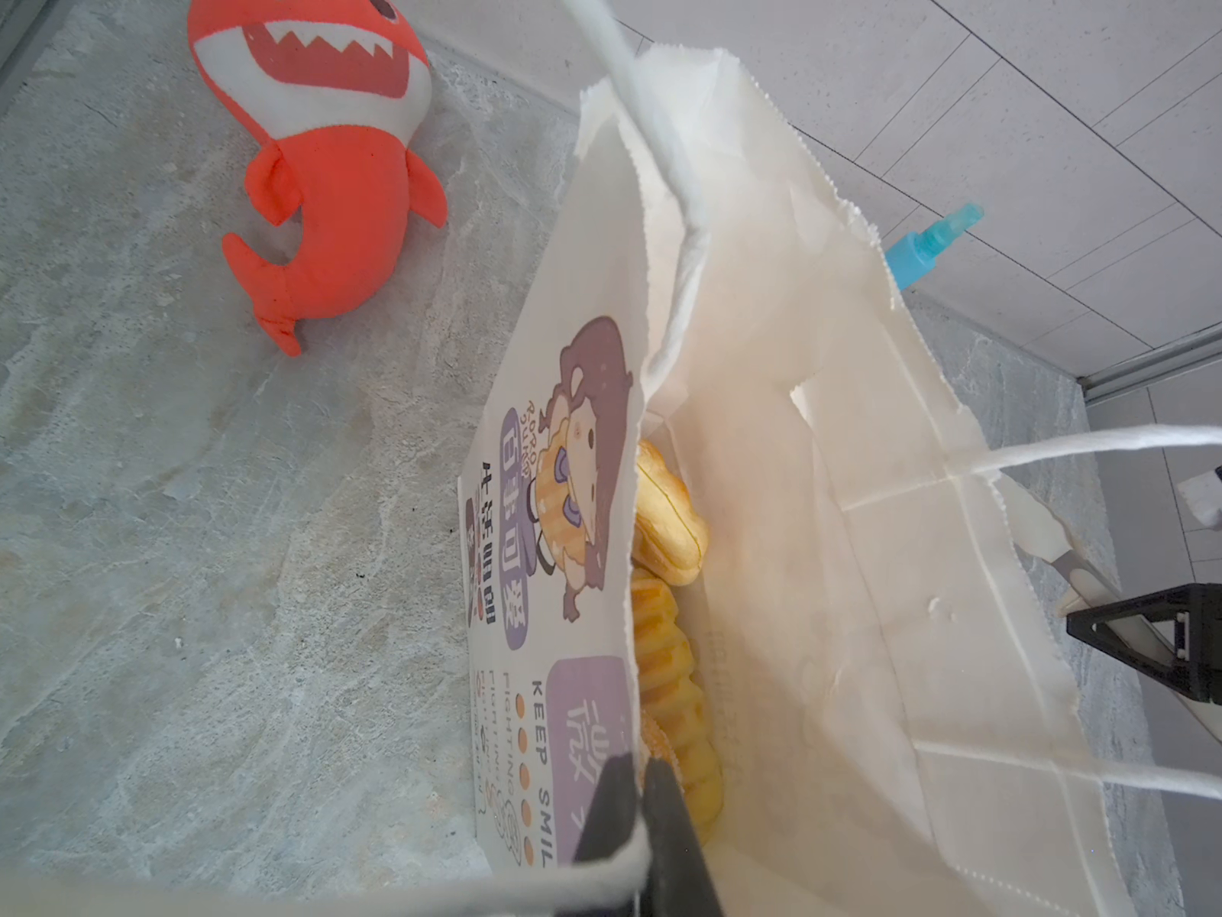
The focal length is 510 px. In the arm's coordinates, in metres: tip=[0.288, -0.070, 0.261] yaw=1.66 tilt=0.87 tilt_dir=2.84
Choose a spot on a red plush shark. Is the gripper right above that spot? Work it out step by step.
Red plush shark: pixel (324, 159)
Going straight down, the gripper lands at: (556, 747)
Gap right in the picture ≈ -0.107 m
Gap up in the picture ≈ 0.277 m
Picture right, in the arm's axes = (cos(yaw), sin(yaw)) = (cos(1.66), sin(1.66)) = (-0.089, 0.996)
Picture up, in the arm's axes = (-sin(yaw), cos(yaw)) = (-0.996, -0.089)
Move = gap right · picture right + gap up · picture up = -0.107 · (-0.089, 0.996) + 0.277 · (-0.996, -0.089) = (-0.266, -0.131) m
Goal = tip + move = (0.288, -0.070) + (-0.266, -0.131) = (0.022, -0.201) m
Distance to move = √((-0.266)² + (-0.131)²) = 0.297 m
Lined up (within 0.02 m)? 0.297 ≥ 0.02, so no
